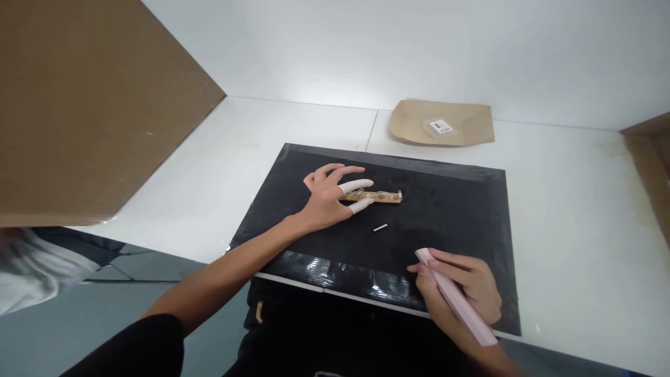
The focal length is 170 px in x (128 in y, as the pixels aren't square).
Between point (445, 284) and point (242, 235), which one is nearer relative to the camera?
point (445, 284)

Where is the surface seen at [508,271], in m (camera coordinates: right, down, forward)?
(0.254, 0.167, 0.247)

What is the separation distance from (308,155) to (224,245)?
268mm

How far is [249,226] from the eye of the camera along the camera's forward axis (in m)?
0.298

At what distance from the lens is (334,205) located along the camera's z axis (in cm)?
24.1

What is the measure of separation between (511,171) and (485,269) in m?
0.263

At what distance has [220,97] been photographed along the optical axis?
0.428 metres

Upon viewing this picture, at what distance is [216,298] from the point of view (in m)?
0.210

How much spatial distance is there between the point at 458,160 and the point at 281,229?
0.361 meters

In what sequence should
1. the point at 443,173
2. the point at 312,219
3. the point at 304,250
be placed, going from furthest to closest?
the point at 443,173, the point at 304,250, the point at 312,219

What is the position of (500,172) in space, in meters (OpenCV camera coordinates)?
(0.303, -0.036, 0.310)

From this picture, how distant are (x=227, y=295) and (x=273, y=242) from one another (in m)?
0.105

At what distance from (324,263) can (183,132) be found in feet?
1.599

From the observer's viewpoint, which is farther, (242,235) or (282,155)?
(282,155)

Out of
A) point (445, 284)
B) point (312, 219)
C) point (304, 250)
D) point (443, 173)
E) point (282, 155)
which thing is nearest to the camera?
point (445, 284)

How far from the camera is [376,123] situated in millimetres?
375

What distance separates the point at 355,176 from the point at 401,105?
21.9 centimetres

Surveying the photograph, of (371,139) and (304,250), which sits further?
(371,139)

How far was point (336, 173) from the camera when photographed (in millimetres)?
260

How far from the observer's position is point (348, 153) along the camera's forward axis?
1.145 feet

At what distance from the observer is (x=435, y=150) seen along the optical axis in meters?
0.335

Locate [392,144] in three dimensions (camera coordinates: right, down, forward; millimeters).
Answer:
(115, -119, 349)

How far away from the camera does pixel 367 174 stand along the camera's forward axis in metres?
0.321
